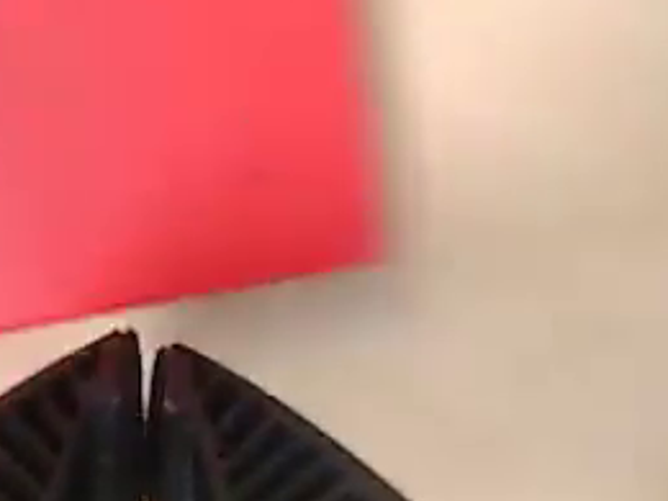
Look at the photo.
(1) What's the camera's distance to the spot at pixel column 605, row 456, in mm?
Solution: Approximately 140 mm.
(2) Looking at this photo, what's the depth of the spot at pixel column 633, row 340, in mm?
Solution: Approximately 135 mm.
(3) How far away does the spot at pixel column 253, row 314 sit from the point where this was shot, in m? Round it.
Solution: Approximately 0.13 m.
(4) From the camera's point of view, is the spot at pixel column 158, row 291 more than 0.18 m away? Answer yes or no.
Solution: No.
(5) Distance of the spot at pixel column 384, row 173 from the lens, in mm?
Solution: Approximately 127 mm.
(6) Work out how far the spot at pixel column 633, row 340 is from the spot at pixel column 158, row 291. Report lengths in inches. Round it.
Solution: Approximately 2 in.
